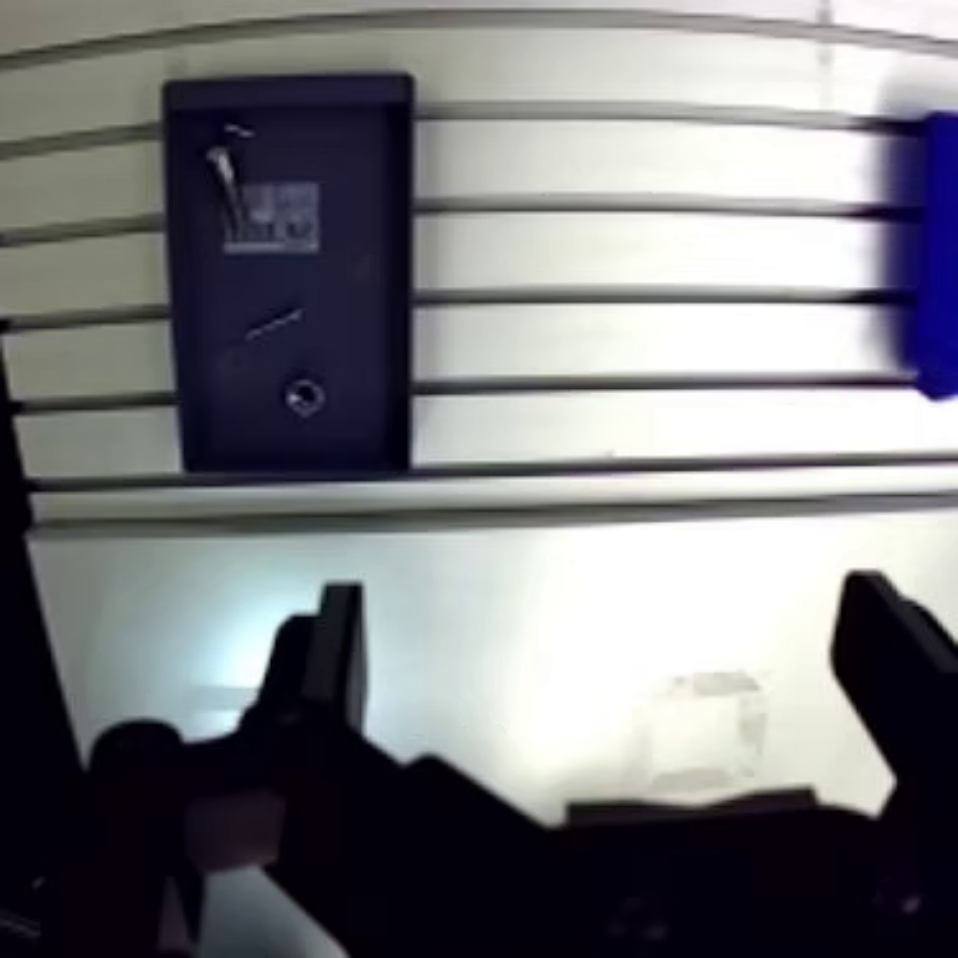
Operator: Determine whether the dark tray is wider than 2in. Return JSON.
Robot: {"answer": true}
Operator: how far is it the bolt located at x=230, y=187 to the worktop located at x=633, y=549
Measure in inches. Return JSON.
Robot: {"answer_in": 11.9}
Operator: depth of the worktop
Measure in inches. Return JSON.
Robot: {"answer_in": 22.1}
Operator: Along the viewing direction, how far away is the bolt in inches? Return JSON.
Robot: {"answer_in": 18.8}
